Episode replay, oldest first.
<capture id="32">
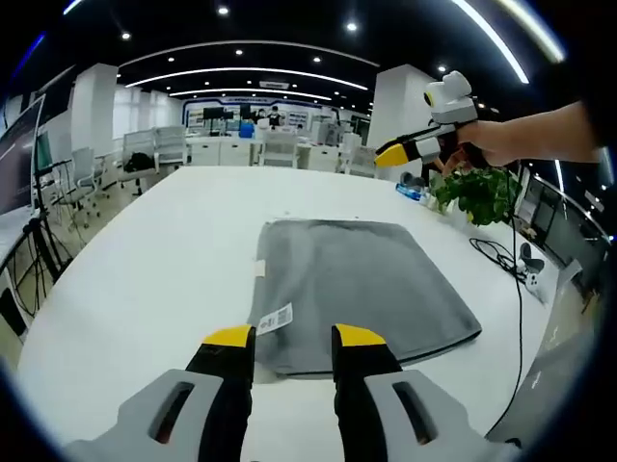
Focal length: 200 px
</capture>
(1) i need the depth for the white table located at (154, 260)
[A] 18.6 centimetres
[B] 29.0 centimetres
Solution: [B] 29.0 centimetres
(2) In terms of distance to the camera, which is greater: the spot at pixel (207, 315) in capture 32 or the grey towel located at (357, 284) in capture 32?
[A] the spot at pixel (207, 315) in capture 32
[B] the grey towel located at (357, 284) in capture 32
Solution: [B] the grey towel located at (357, 284) in capture 32
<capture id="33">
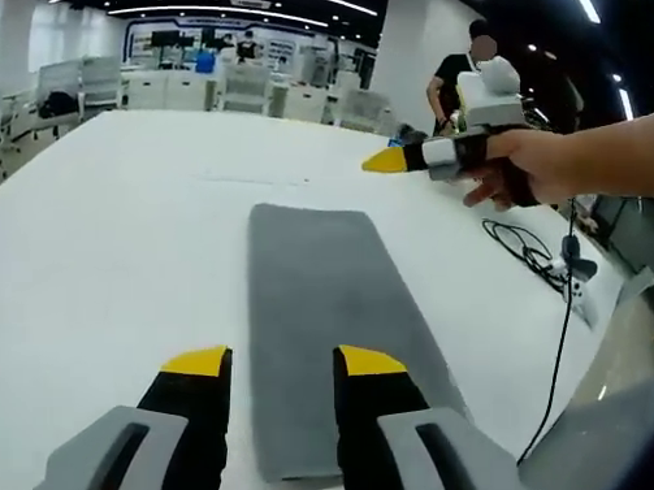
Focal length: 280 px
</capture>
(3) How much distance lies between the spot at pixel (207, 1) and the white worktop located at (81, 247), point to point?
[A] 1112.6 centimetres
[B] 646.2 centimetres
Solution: [B] 646.2 centimetres
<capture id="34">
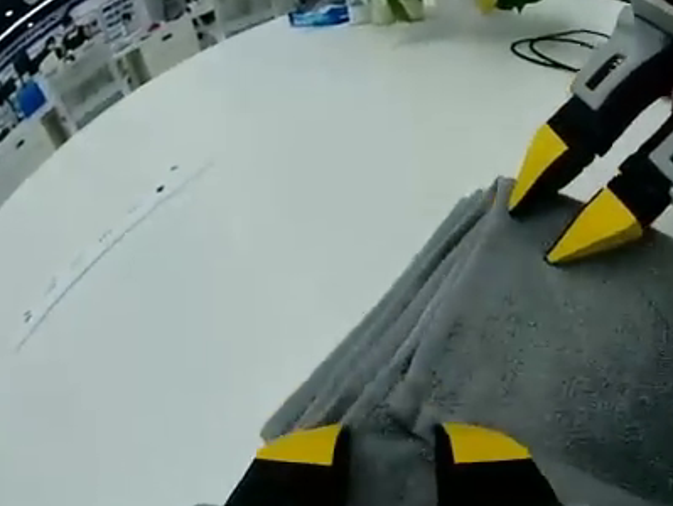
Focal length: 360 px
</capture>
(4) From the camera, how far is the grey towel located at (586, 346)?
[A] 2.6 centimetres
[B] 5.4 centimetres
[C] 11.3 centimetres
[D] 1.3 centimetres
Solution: [C] 11.3 centimetres
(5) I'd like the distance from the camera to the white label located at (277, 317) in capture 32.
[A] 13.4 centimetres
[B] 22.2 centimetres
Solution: [B] 22.2 centimetres
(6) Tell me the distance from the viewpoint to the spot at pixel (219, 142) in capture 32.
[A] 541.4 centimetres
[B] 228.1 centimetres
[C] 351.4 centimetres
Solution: [B] 228.1 centimetres
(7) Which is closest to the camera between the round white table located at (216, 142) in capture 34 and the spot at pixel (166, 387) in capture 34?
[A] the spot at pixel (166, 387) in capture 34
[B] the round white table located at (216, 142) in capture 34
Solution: [A] the spot at pixel (166, 387) in capture 34
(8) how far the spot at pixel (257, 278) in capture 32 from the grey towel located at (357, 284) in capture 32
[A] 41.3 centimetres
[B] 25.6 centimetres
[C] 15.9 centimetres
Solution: [C] 15.9 centimetres
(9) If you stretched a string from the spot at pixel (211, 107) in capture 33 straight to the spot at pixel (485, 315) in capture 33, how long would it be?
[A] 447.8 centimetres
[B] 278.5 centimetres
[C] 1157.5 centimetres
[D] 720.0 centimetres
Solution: [B] 278.5 centimetres
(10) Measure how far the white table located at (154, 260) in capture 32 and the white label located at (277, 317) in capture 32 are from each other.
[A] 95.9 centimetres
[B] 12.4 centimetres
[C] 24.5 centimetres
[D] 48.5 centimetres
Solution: [C] 24.5 centimetres
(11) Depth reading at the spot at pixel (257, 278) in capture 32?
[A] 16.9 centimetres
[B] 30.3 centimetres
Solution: [B] 30.3 centimetres
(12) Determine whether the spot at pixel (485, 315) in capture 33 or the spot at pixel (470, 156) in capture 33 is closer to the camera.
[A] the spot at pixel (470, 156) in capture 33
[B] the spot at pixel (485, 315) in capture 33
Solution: [A] the spot at pixel (470, 156) in capture 33
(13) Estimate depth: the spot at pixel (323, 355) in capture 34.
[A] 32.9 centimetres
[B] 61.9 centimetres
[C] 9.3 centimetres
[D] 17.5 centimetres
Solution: [D] 17.5 centimetres
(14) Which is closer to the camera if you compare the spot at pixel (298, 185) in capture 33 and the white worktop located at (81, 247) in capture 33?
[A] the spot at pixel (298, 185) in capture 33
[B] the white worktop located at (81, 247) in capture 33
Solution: [B] the white worktop located at (81, 247) in capture 33
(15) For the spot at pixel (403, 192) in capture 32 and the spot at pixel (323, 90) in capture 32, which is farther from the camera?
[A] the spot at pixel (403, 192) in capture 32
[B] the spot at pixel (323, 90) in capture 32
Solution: [B] the spot at pixel (323, 90) in capture 32
